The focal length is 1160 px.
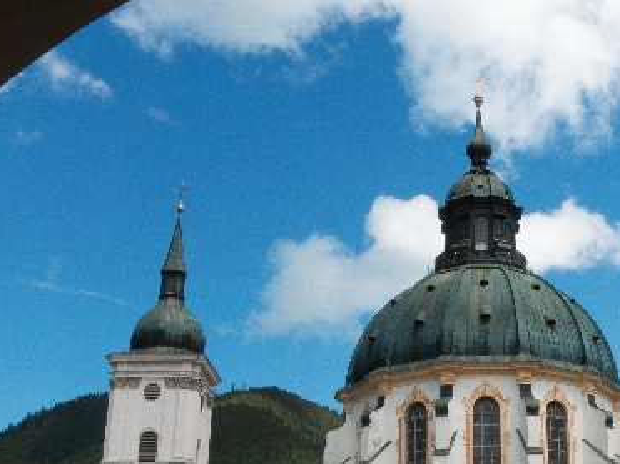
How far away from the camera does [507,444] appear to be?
71503mm

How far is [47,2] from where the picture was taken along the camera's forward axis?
5.62 meters

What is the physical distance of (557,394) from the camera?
7306cm

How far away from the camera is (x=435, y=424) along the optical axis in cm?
7228

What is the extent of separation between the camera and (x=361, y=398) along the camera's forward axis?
79.3 meters
